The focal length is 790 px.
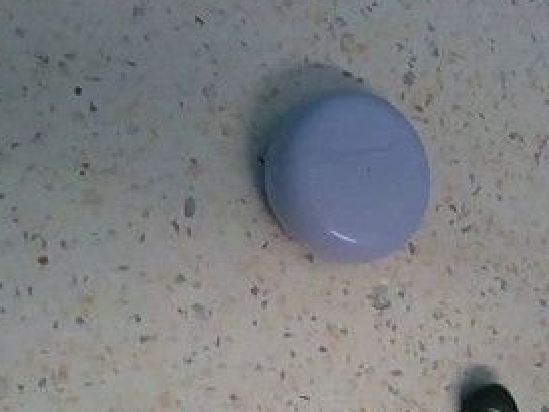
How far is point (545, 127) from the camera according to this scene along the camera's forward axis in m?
0.271

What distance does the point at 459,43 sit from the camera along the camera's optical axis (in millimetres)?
263

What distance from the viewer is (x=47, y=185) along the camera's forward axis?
204 mm

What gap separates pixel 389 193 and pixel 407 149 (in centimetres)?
1.4

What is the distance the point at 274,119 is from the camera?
0.761ft

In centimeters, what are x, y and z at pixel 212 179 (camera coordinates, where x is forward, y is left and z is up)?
(22.1, 1.7, 0.7)

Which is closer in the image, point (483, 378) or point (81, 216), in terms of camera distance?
point (81, 216)

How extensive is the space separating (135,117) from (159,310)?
2.06 inches

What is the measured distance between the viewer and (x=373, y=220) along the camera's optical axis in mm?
217

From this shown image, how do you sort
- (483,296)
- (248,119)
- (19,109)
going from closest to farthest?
1. (19,109)
2. (248,119)
3. (483,296)

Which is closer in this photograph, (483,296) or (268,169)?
(268,169)

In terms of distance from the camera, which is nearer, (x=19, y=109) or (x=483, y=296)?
(x=19, y=109)

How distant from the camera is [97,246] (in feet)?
0.675

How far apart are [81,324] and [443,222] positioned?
4.59 inches

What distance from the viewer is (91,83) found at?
0.213 meters

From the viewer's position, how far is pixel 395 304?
23.6cm

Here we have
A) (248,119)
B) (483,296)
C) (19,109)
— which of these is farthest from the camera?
(483,296)

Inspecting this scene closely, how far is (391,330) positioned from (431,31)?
99 millimetres

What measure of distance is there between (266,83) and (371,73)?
36mm

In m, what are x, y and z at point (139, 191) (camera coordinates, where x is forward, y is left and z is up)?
(0.213, 0.036, 0.003)

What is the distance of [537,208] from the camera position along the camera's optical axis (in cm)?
26.4

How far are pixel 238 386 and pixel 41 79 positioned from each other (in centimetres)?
9.6

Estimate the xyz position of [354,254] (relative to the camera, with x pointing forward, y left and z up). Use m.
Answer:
(0.217, -0.022, -0.014)
